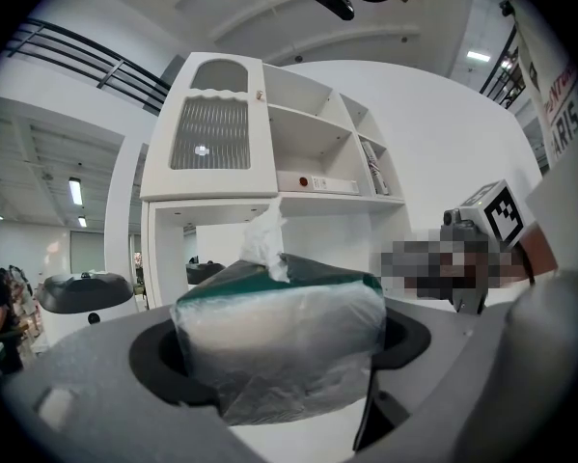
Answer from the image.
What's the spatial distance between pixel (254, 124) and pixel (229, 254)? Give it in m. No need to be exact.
1.19 m
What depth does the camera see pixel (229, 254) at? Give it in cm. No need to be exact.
130 cm
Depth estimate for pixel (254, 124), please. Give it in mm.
326 mm
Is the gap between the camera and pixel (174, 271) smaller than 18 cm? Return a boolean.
false
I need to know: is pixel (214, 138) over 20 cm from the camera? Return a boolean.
true
